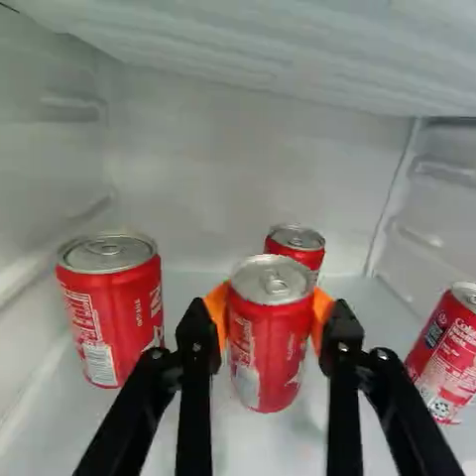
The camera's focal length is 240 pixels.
Please, the length of the larger-looking red can at column 110, row 312? Answer: 11.1cm.
Find the real distance, not the image one, between the larger-looking red can at column 110, row 312 and the tilted red can at column 471, row 348. Answer: 23.4cm.
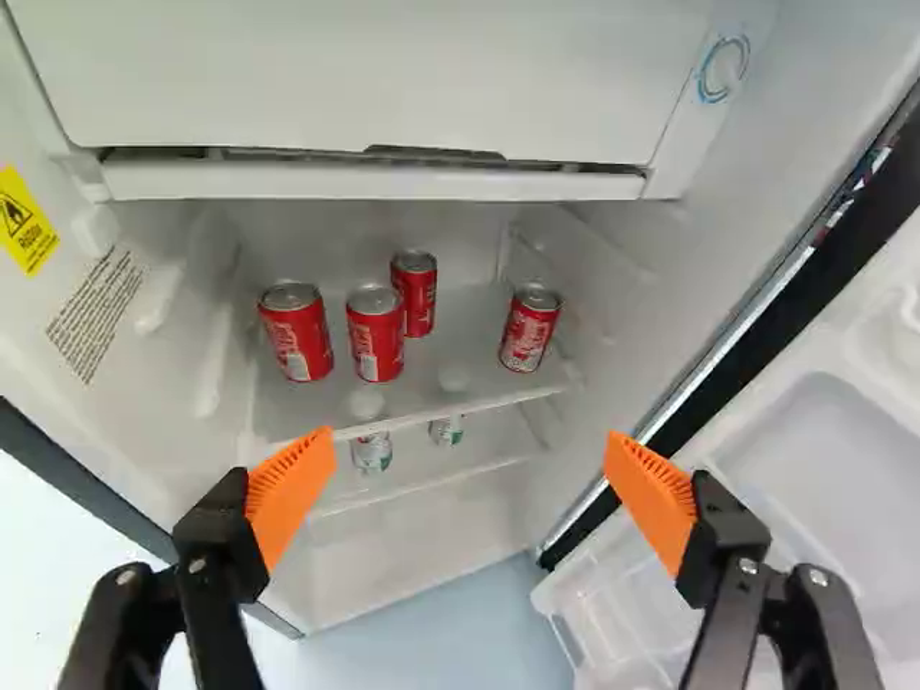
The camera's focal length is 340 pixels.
Please, the length of the lone red can? Answer: 11.1cm.
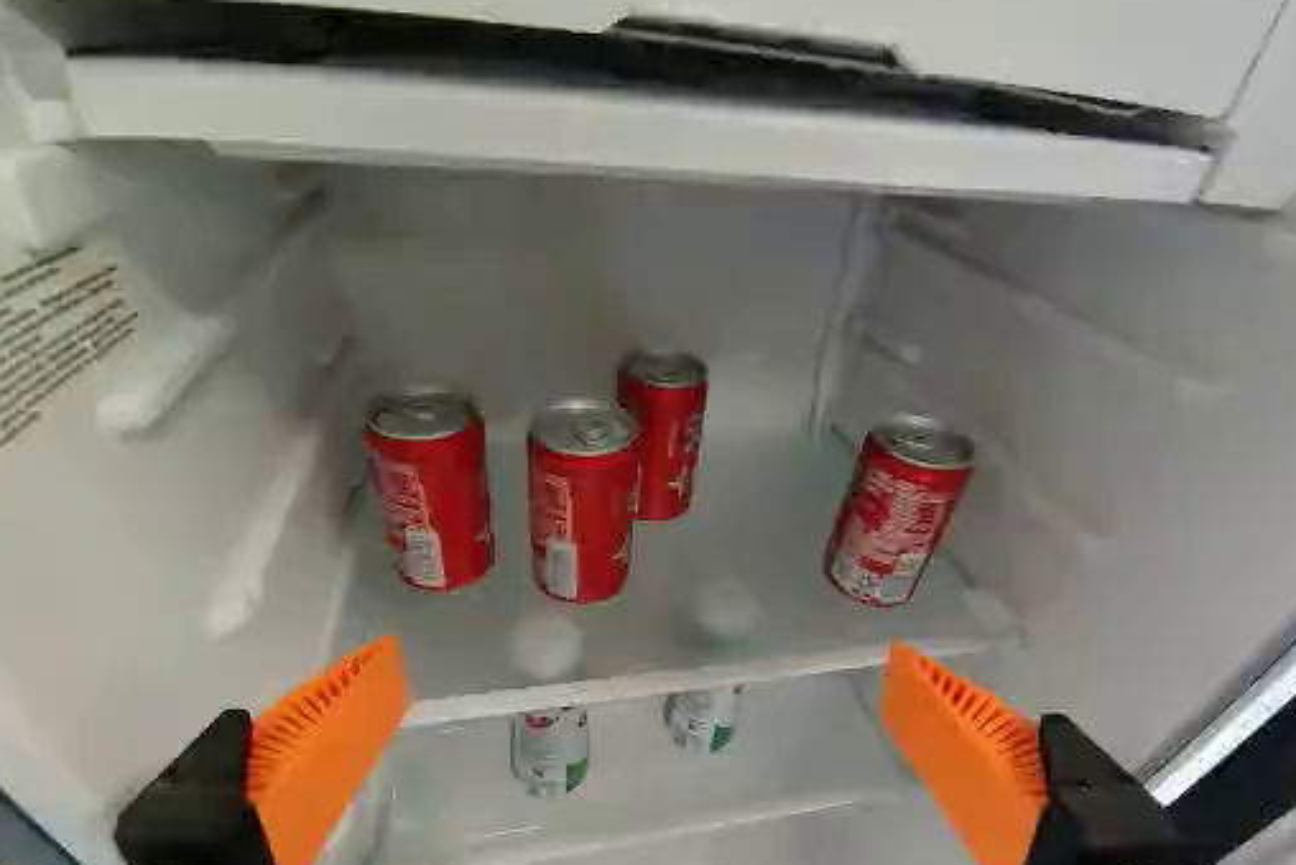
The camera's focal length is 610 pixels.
Please, the length of the separate can? Answer: 11.2cm.
